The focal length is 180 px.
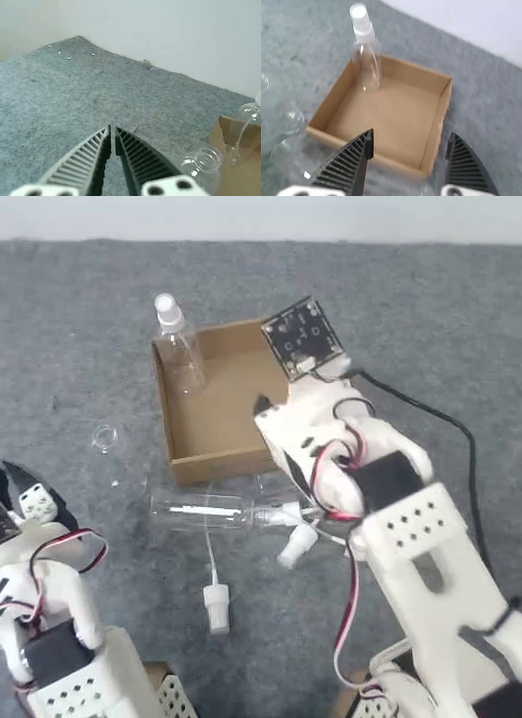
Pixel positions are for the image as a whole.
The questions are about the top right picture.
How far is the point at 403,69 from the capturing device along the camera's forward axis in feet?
1.039

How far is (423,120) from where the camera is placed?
0.997 ft

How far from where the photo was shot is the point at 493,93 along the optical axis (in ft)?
1.167

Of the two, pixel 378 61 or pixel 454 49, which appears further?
pixel 454 49

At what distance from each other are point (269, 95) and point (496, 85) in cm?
41.3

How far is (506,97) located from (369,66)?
0.266 m

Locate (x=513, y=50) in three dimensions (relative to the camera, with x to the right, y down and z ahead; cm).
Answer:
(25.7, -10.3, 39.9)

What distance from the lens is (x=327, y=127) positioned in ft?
0.951

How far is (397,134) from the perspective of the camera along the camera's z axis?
0.290 metres

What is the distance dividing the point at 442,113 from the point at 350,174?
20.7 cm

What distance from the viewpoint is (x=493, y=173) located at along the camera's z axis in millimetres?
280

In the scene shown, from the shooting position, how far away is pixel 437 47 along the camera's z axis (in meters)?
0.410

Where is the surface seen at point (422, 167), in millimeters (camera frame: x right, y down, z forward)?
(38, 97, 257)

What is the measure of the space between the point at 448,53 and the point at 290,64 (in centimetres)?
31.5

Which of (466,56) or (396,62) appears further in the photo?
(466,56)

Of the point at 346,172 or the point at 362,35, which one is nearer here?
the point at 346,172

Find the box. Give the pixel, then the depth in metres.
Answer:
(440, 109), 0.293 metres

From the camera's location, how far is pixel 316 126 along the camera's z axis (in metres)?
0.263
